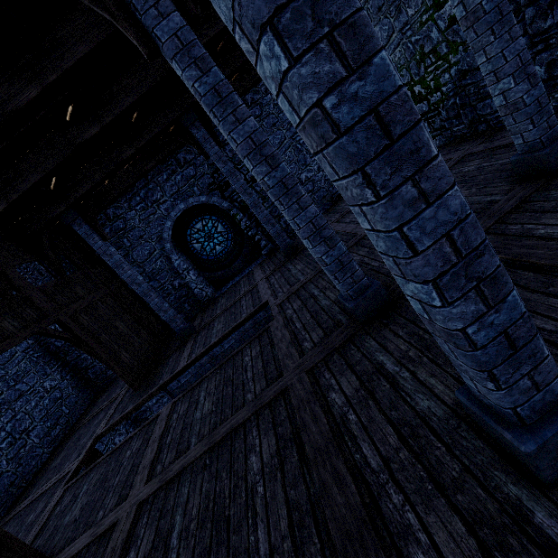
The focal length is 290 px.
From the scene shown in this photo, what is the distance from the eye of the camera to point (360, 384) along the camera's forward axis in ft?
10.5

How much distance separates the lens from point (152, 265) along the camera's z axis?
39.6ft

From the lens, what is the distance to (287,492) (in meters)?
2.72

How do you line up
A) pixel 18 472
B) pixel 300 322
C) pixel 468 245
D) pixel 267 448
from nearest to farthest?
1. pixel 468 245
2. pixel 267 448
3. pixel 300 322
4. pixel 18 472

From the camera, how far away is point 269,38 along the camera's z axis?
1.04 metres

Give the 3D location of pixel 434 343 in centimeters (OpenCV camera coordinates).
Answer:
(161, 66, 298)

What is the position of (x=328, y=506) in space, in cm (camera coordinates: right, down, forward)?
(40, 182, 234)

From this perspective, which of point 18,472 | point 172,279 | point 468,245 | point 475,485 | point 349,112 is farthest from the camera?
point 172,279

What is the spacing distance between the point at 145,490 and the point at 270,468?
241 centimetres

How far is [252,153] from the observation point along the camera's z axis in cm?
337

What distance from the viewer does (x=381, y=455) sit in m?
2.43

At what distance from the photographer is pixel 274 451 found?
127 inches

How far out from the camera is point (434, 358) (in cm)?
283

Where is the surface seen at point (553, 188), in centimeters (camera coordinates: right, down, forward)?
(356, -118, 372)

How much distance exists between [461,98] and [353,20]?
843 cm

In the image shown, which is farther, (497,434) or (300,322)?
(300,322)

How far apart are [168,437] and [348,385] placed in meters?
3.69

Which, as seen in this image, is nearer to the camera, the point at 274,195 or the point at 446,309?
the point at 446,309

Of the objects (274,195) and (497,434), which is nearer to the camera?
(497,434)

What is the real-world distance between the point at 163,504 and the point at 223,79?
5209 millimetres

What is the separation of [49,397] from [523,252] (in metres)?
14.3

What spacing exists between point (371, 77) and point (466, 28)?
409 cm

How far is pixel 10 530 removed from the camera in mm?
6547
